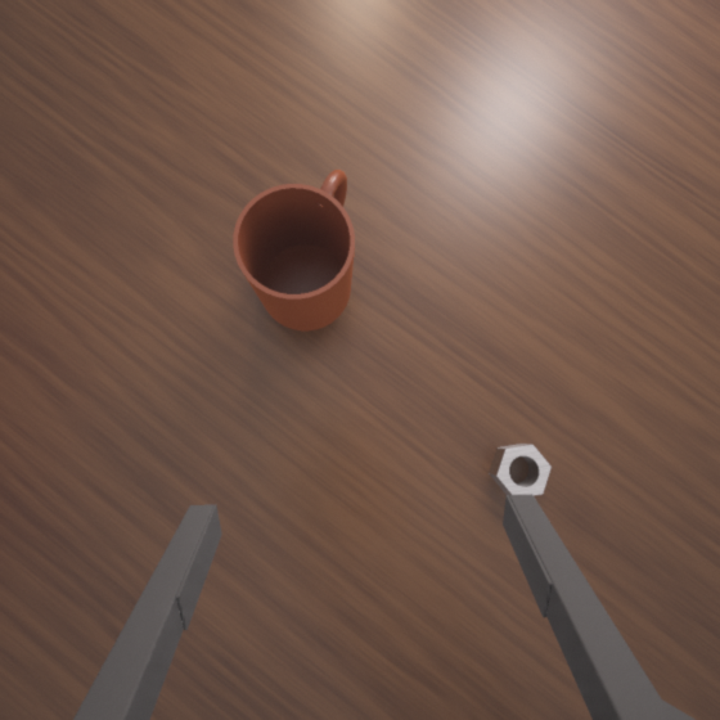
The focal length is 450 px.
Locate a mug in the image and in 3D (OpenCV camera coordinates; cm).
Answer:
(298, 251), at (-5.3, -9.4, 38.7)

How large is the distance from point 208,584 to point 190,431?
12.0 centimetres

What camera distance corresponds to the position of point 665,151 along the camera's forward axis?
422 millimetres

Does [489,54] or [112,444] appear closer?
[112,444]

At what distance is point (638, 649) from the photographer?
35.8cm

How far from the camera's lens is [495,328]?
39.0 centimetres

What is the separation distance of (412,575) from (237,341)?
238 millimetres

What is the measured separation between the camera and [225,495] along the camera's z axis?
35.9 centimetres

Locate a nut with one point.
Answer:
(534, 469)

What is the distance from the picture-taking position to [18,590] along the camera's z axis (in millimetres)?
343

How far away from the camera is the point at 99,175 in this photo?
0.39 m

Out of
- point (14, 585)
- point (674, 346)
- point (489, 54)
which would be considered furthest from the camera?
point (489, 54)

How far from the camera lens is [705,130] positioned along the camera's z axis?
0.43 m

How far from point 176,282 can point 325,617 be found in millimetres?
299

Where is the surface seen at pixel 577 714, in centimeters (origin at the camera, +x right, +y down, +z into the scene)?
(17.0, 27.6, 34.9)

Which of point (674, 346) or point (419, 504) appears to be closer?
point (419, 504)

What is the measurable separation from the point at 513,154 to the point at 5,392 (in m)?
0.48

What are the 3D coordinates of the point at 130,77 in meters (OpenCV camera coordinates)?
(-0.208, -0.256, 0.406)

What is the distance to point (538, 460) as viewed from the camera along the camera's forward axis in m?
0.35
